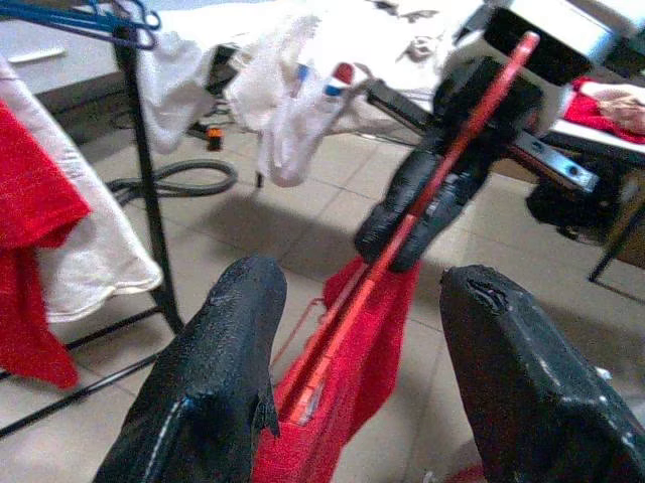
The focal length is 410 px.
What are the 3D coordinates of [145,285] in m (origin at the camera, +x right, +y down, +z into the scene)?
(-0.289, 0.072, 0.655)

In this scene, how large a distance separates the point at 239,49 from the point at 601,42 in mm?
641

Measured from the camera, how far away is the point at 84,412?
0.876m

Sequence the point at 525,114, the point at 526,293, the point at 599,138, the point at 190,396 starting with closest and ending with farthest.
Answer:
the point at 190,396 → the point at 526,293 → the point at 525,114 → the point at 599,138

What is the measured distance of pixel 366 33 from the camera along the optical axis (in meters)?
0.623

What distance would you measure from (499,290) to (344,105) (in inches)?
23.98

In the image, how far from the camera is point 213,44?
2.314 ft

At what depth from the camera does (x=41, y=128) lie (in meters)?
0.493

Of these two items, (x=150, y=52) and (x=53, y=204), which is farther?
(x=150, y=52)

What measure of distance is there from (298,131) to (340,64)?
0.119m

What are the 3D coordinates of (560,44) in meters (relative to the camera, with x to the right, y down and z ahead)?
(0.087, -0.073, 0.151)

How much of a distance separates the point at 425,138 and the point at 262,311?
15.2 cm

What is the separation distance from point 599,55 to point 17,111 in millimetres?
566

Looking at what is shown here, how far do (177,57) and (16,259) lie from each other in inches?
16.30

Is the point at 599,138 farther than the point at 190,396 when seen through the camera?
Yes

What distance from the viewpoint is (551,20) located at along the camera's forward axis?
0.494 feet

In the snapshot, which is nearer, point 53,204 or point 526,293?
point 526,293

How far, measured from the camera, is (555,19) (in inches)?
5.92

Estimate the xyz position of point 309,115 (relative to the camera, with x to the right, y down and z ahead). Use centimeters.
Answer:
(-2.6, -19.7, 64.4)

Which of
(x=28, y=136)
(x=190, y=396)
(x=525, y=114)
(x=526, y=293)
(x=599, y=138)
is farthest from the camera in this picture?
(x=599, y=138)

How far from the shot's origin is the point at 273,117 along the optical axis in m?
0.687

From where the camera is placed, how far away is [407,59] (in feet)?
2.067

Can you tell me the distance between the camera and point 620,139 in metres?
0.679
